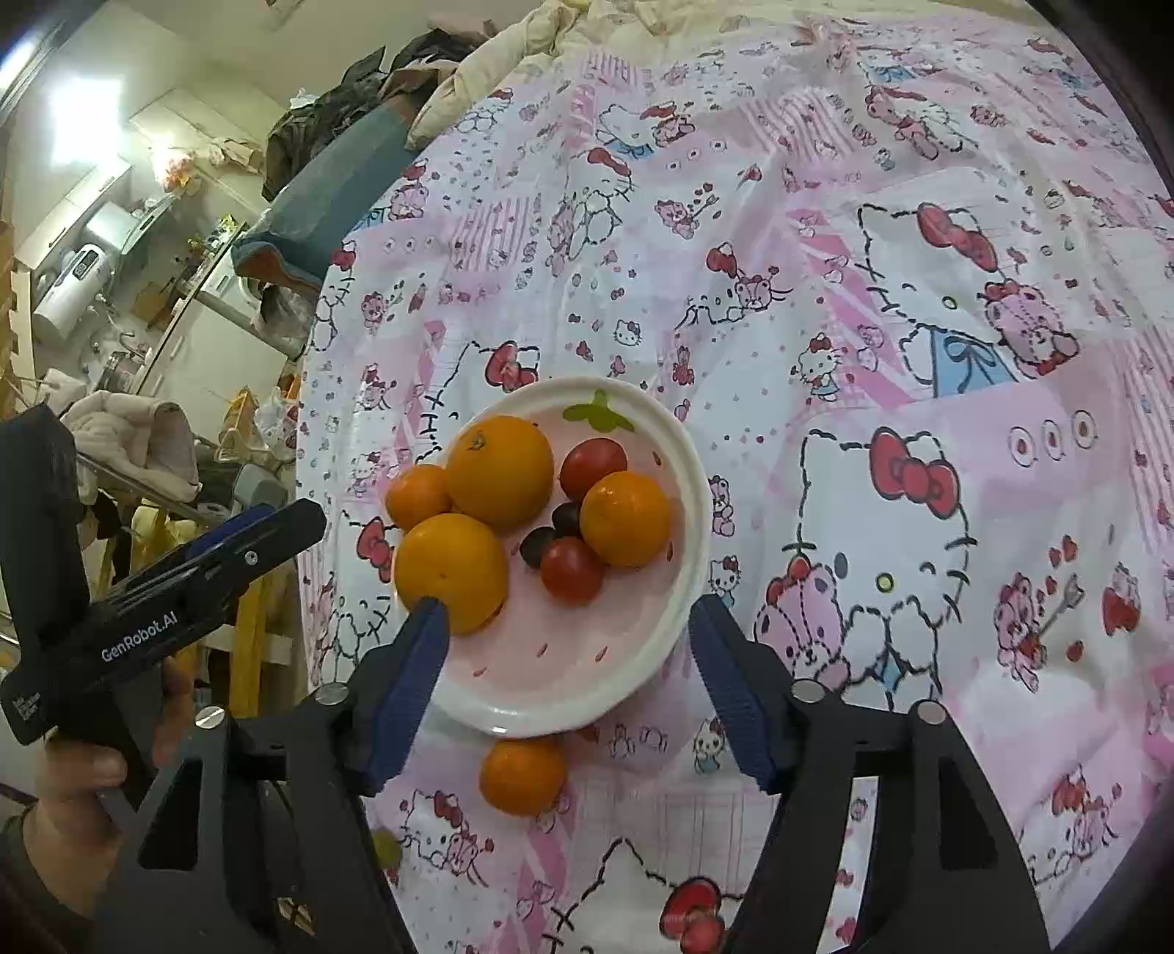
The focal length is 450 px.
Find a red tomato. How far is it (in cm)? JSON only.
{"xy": [593, 459], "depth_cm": 22.8}
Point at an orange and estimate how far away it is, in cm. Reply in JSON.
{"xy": [450, 558], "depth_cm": 22.2}
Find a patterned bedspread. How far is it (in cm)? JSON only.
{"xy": [882, 256], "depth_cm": 18.4}
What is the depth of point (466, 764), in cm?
22.0
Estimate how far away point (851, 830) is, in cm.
11.4
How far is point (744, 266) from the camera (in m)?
0.239
